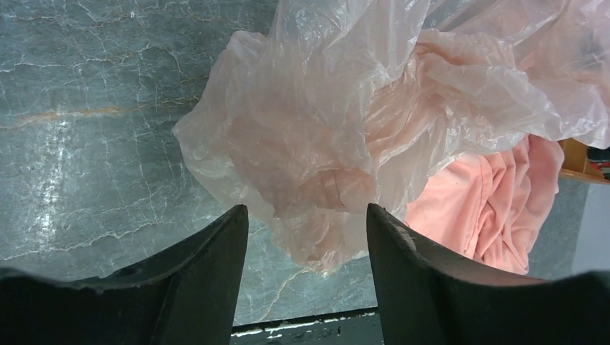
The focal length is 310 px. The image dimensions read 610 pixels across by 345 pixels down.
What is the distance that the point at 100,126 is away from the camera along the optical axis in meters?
0.202

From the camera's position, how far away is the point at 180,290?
2.79 inches

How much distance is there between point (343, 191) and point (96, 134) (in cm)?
16.6

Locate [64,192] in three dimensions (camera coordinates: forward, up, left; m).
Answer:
(0.197, -0.012, 0.157)

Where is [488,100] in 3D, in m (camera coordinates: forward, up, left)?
(0.158, 0.038, -0.092)

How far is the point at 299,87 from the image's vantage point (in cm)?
14.9

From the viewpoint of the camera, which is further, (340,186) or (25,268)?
(25,268)

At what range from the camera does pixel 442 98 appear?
16.7cm

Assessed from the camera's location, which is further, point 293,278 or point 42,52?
point 293,278

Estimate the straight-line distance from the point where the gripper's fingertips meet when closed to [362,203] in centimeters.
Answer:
3.3

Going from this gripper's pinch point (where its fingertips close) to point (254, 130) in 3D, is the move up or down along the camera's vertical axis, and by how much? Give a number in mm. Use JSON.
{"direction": "up", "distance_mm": 42}

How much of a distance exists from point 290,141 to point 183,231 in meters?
0.131

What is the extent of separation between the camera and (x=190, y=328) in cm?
7.6

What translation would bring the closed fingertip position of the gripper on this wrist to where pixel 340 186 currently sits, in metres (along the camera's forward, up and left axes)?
(0.014, 0.012, -0.018)

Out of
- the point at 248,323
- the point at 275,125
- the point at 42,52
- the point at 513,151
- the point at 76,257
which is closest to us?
the point at 275,125

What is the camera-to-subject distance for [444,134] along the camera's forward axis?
17.3cm

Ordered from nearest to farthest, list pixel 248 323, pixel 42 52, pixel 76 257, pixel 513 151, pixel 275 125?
pixel 275 125
pixel 42 52
pixel 76 257
pixel 248 323
pixel 513 151

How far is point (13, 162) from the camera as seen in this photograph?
7.22 inches

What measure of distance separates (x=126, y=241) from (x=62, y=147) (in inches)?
2.89

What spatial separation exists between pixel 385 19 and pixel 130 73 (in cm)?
16.8

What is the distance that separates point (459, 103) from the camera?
0.542ft

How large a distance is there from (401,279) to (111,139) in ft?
0.670

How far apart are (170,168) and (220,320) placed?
154mm

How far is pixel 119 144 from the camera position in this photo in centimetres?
20.9

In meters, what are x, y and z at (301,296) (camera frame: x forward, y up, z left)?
(0.301, -0.119, 0.009)

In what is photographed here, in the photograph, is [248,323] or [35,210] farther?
[248,323]

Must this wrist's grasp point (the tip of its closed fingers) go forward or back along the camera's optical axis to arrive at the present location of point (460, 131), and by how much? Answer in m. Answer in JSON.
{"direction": "forward", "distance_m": 0.022}
